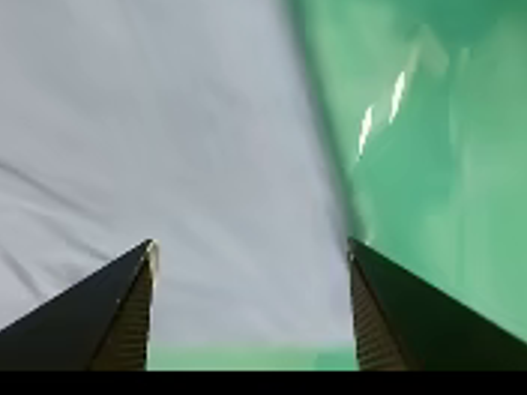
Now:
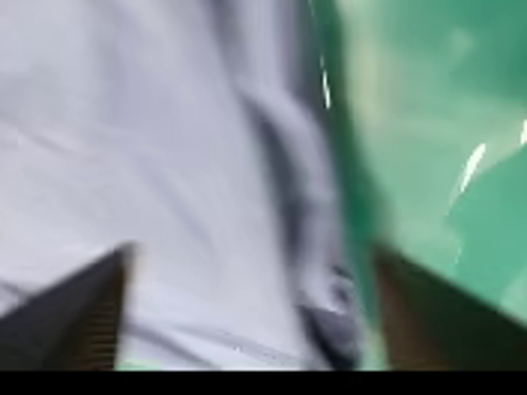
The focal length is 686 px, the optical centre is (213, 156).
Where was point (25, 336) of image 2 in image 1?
on the gripper
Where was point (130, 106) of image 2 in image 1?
out of view
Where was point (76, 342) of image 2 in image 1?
on the gripper
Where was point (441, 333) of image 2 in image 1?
on the gripper
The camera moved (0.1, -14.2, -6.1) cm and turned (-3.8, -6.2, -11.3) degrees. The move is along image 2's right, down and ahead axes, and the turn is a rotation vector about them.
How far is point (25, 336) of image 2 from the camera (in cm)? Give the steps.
In image 1: it moves with the camera, so can't triangulate
Depth: about 11.4 cm
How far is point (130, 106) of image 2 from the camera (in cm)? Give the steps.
In image 1: out of view, so can't triangulate
Depth: about 25.7 cm
